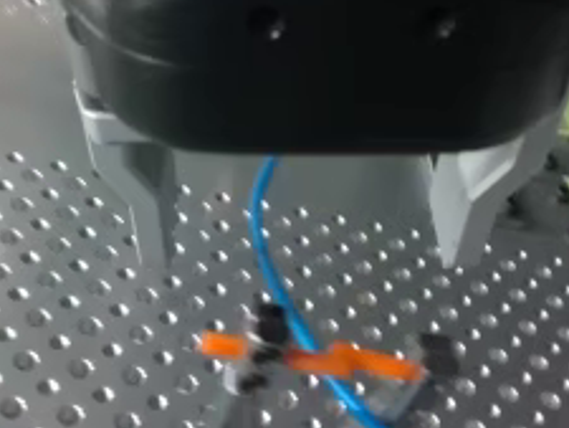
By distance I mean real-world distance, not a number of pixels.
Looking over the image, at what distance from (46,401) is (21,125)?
155 mm

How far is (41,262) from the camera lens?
1.033ft

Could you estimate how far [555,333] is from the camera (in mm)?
371

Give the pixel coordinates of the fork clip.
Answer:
[302, 353]

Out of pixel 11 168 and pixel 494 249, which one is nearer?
pixel 11 168

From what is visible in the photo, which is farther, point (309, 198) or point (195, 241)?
point (309, 198)

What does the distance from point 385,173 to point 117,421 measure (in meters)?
0.213

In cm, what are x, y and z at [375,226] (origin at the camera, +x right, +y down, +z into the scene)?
(4.6, 0.6, 39.3)

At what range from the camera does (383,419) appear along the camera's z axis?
12.2 centimetres

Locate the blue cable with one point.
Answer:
[264,259]

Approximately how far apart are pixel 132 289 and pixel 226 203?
0.074 m

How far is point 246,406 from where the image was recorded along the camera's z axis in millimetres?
117

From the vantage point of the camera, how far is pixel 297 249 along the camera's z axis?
36.3 centimetres

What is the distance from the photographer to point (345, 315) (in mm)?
347

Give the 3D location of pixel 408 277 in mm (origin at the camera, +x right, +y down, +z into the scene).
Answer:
(60, 31, 375)

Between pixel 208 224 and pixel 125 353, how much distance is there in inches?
3.32

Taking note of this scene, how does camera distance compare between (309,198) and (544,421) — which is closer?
(544,421)

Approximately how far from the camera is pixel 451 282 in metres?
0.376

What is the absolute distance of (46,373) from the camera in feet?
0.916
